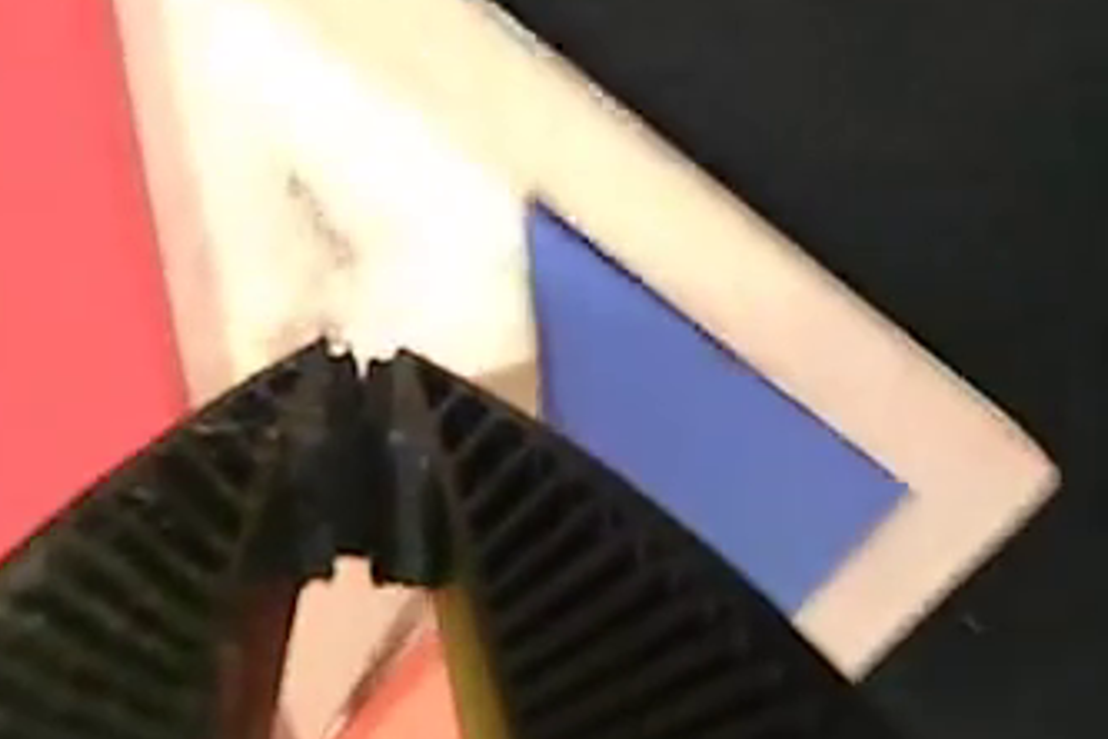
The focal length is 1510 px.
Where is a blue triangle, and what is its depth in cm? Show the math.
Location: (640, 384)
Edges: (532, 302), (849, 551)
Apparent size = √((849 - 532)² + (551 - 302)²) = 403 px
Actual size ≈ 4.2 cm
Depth = focal length × actual size / apparent size = 1510 × 4.2 / 403 = 15.7 cm
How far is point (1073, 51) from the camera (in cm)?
14.1
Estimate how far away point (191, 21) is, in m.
0.135
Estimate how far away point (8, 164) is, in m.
0.135
